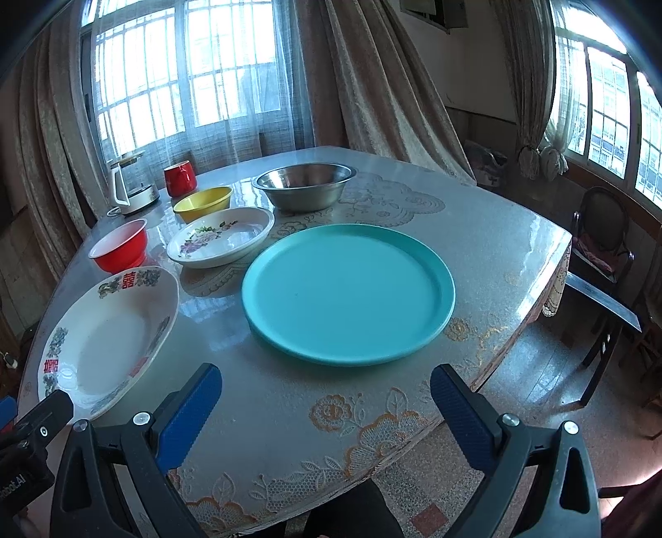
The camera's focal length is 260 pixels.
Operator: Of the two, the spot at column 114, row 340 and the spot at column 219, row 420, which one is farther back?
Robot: The spot at column 114, row 340
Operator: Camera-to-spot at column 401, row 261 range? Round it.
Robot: About 27 cm
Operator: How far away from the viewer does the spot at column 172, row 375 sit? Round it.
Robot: About 17 cm
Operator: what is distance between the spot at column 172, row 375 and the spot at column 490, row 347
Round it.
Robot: About 26 cm
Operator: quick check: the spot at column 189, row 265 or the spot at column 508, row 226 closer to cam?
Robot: The spot at column 189, row 265
